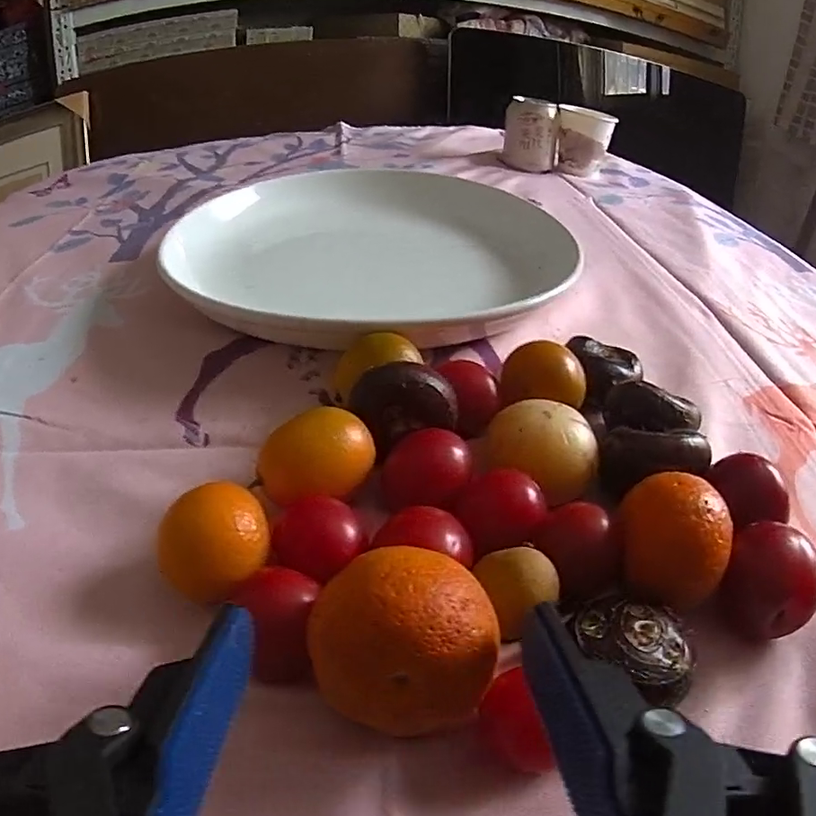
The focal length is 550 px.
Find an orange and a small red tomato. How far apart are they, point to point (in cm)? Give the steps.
Orange: pixel (404, 625), depth ≈ 11.6 cm
Small red tomato: pixel (510, 723), depth ≈ 11.9 cm
Difference across the image ≈ 3.6 cm
Depth difference = 11.9 - 11.6 = 0.3 cm
Straight-line distance = √(difference across the image² + depth difference²) = √(3.6² + 0.3²) = 3.6 cm
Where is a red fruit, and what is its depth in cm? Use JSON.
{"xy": [769, 593], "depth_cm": 14.0}
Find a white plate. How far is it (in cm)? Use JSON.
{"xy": [320, 261], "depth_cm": 33.9}
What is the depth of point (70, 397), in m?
0.241
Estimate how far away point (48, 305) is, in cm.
30.7
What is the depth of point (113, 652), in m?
0.149
